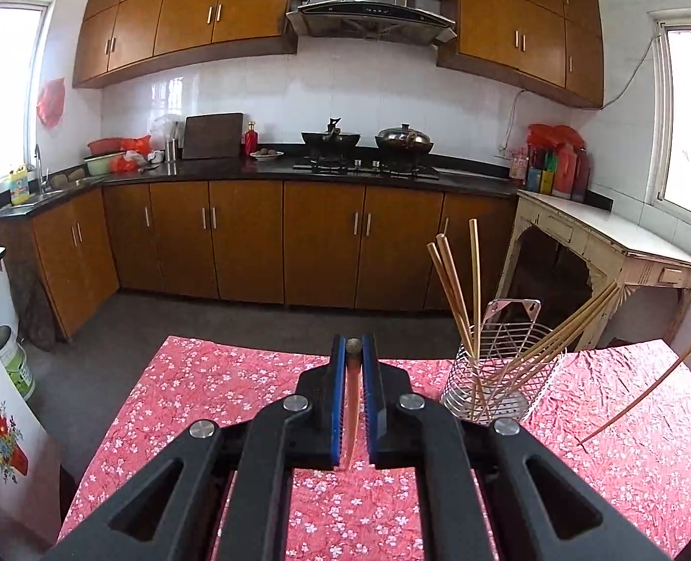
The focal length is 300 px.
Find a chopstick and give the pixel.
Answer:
[352, 405]

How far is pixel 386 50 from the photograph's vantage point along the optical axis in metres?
1.436

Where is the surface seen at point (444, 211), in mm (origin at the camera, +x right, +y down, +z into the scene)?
(468, -321, 1354)

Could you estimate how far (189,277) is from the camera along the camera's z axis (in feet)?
5.002

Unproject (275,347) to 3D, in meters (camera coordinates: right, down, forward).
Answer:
(-0.324, 0.308, 1.355)

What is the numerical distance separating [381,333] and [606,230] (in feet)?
3.696

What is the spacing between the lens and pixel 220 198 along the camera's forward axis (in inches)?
51.71

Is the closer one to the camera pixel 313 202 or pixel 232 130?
pixel 313 202

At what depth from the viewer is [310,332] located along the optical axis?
1.477m

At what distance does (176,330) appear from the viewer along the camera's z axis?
1.347m

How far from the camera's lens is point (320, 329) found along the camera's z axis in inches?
59.01

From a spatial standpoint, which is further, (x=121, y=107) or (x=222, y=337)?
(x=121, y=107)

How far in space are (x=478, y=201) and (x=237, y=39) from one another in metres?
1.477

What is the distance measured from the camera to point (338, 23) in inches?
45.81

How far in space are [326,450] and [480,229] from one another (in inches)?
59.65

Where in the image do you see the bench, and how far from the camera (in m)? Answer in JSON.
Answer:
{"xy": [238, 390], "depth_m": 0.383}

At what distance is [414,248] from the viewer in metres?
1.445

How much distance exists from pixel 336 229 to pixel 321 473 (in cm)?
119.8

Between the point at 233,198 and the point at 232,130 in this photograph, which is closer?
the point at 233,198
